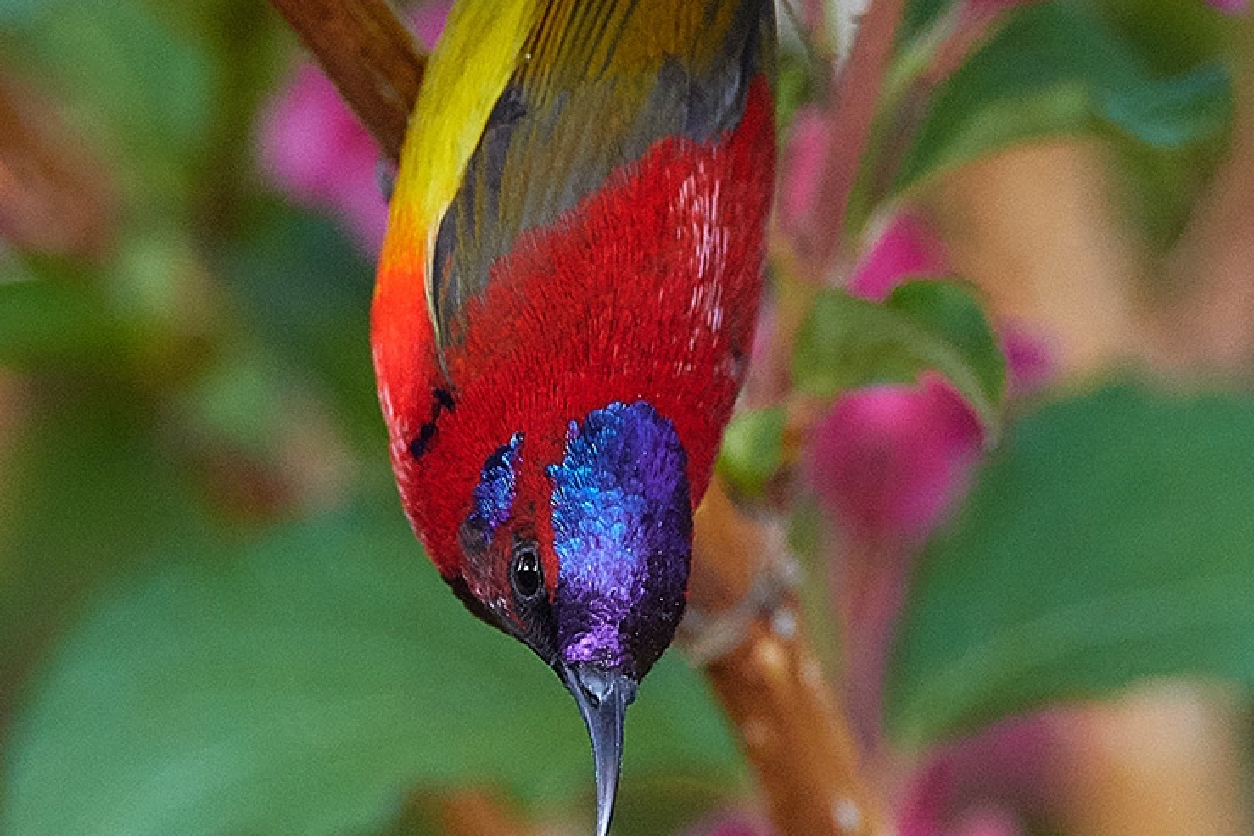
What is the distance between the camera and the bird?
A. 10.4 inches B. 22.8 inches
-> A.
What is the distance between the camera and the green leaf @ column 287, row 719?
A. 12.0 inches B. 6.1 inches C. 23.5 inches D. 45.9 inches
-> A.
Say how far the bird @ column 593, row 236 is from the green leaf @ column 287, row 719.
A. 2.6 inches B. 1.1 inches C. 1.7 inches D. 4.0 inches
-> A.
